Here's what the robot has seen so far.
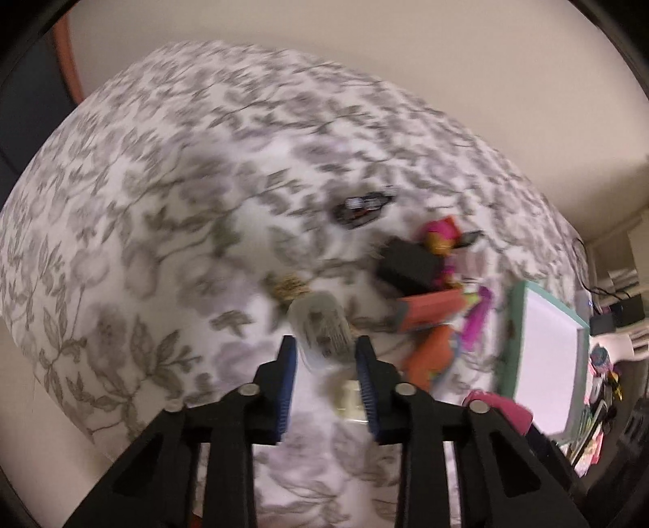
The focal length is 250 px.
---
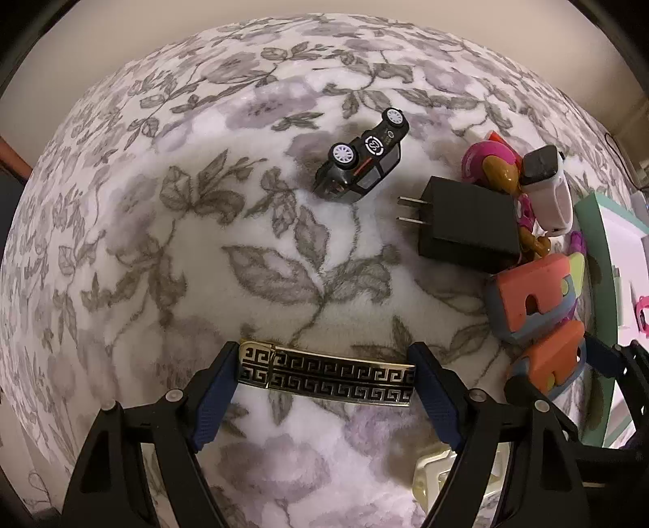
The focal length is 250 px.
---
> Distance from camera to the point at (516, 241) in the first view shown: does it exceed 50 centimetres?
no
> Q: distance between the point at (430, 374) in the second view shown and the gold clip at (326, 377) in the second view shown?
4.4 centimetres
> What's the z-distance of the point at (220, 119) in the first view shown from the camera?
25.9 centimetres
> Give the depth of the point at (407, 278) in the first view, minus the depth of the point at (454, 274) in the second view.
9.1 centimetres
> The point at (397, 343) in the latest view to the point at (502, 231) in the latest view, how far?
7.9 centimetres
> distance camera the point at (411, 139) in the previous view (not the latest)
30.9 centimetres
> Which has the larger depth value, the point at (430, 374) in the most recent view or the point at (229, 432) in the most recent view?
the point at (229, 432) in the most recent view
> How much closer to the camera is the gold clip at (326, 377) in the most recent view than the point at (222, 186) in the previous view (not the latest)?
12.7 centimetres
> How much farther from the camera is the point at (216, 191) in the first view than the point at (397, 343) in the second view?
10.9 centimetres
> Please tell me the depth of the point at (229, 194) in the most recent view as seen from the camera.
13.7 centimetres
